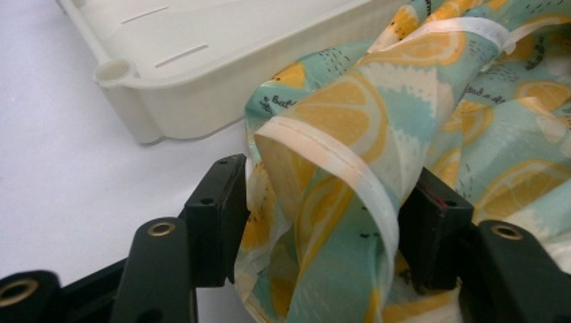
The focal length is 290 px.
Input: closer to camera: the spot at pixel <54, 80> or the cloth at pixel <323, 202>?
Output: the cloth at pixel <323, 202>
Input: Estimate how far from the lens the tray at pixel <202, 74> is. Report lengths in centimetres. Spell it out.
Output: eleven centimetres
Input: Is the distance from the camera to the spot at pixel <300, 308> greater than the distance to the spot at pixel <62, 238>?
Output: nope
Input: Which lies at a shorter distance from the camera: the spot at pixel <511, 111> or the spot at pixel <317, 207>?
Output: the spot at pixel <317, 207>
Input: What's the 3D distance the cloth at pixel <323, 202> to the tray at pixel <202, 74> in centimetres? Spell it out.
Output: eight centimetres
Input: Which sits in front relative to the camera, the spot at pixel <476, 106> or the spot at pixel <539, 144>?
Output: the spot at pixel <539, 144>
